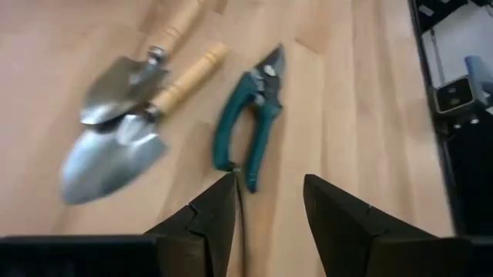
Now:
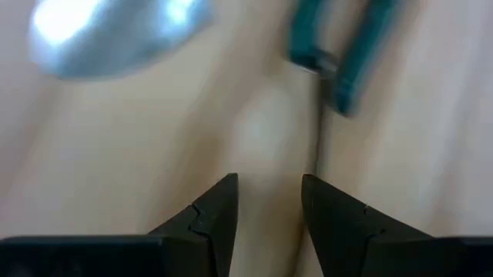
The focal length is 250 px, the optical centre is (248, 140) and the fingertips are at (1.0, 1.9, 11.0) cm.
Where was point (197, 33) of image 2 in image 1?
[157, 160]
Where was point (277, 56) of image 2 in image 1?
[207, 167]
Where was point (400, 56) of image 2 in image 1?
[279, 153]
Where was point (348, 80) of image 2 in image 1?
[251, 174]
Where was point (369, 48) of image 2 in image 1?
[259, 153]
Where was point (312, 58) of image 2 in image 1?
[228, 166]
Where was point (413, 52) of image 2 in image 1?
[287, 148]
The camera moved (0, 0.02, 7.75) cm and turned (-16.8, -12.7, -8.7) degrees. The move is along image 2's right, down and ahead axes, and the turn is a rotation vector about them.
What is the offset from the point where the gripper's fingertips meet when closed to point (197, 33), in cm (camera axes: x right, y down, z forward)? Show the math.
Same point in image 1: (157, 160)
Lens distortion: small
Corrected for the turn = (157, 160) rotated by (16.8, 12.7, 8.7) degrees = (218, 77)
Parallax in y = 77 - 33 = 44 px
Pixels from centre = 77 - 140 = -63 px
Depth = (focal length * move down - pixels from centre * move ahead) / parallax = (250 * 0.02 - (-63) * 7.75) / 44 = (5 - (-488.25)) / 44 = 493.25 / 44 = 11.2 cm
Right of the camera = (x - centre x) * depth / focal length = (197 - 248) * 11.2 / 250 = -2.3 cm
Down from the camera = (y - centre y) * depth / focal length = (33 - 140) * 11.2 / 250 = -4.8 cm
From the fingertips = (right, down, depth) - fingertips = (-2.3, -4.8, 11.2) - (1.0, 1.9, 11.0) = (-3.3, -6.7, 0.2) cm
Is that point where the fingertips would close? no
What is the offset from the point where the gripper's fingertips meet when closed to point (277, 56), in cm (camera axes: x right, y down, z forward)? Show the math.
Same point in image 1: (207, 167)
Lens distortion: small
Corrected for the turn = (207, 167) rotated by (16.8, 12.7, 8.7) degrees = (265, 91)
Parallax in y = 91 - 56 = 35 px
Pixels from centre = 91 - 140 = -49 px
Depth = (focal length * move down - pixels from centre * move ahead) / parallax = (250 * 0.02 - (-49) * 7.75) / 35 = (5 - (-379.75)) / 35 = 384.75 / 35 = 11.0 cm
Right of the camera = (x - centre x) * depth / focal length = (277 - 248) * 11.0 / 250 = 1.3 cm
Down from the camera = (y - centre y) * depth / focal length = (56 - 140) * 11.0 / 250 = -3.7 cm
From the fingertips = (right, down, depth) - fingertips = (1.3, -3.7, 11.0) - (1.0, 1.9, 11.0) = (0.3, -5.6, 0.0) cm
Is that point where the fingertips would close? no
